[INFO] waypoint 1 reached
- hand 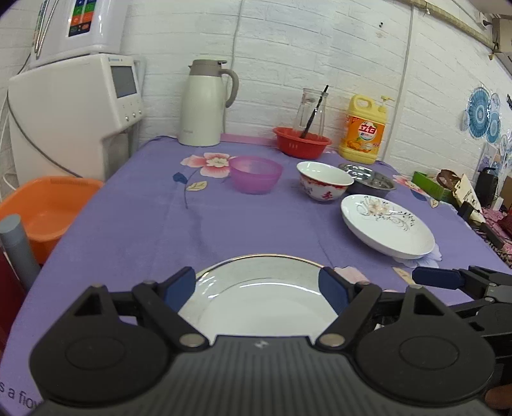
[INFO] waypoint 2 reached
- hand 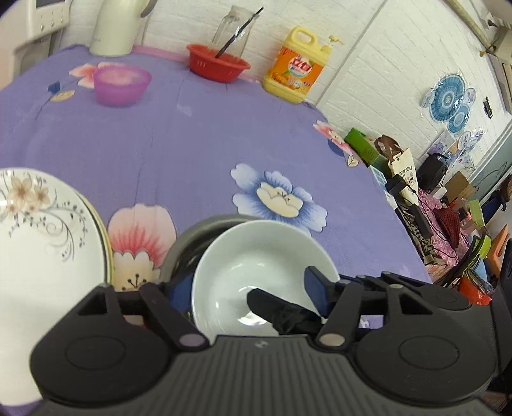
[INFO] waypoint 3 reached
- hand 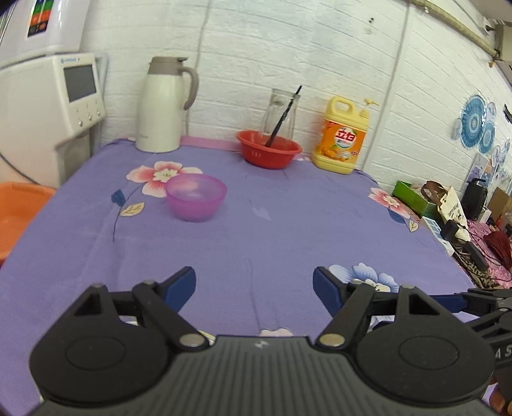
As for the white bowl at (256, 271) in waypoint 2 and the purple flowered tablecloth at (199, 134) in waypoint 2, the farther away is the purple flowered tablecloth.
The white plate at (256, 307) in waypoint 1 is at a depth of 0.206 metres.
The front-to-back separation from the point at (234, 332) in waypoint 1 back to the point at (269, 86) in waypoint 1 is 0.529 metres.
